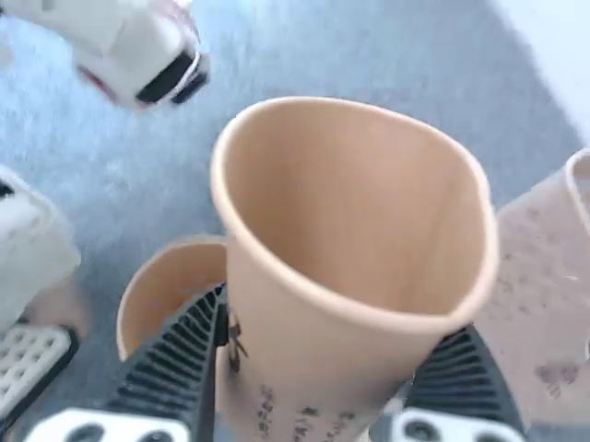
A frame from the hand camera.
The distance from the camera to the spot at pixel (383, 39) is 43.1 centimetres.
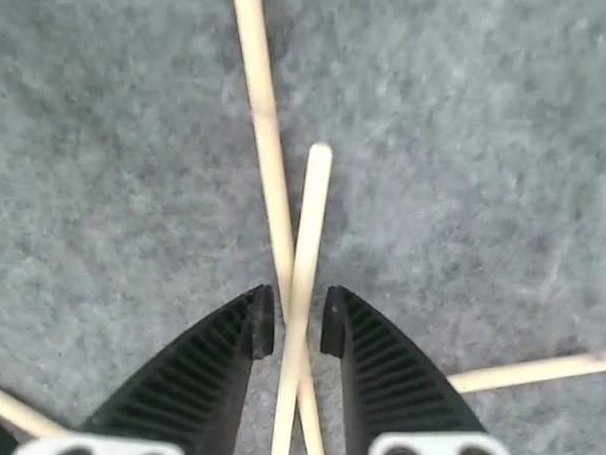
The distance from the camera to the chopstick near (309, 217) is 12.0 centimetres.
